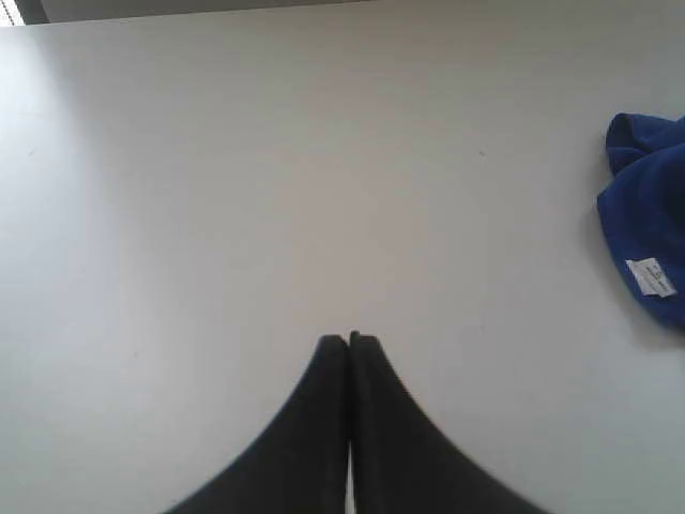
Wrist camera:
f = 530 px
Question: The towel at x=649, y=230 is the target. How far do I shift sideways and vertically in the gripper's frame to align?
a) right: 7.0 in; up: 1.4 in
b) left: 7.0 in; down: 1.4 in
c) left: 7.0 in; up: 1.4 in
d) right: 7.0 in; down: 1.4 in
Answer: d

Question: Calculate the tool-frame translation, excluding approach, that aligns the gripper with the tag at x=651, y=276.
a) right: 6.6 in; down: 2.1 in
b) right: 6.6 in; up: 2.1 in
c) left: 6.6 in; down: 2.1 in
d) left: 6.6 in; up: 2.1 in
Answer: a

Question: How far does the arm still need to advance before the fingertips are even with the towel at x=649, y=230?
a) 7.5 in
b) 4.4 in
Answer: a

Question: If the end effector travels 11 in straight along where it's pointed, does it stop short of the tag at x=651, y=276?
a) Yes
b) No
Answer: b

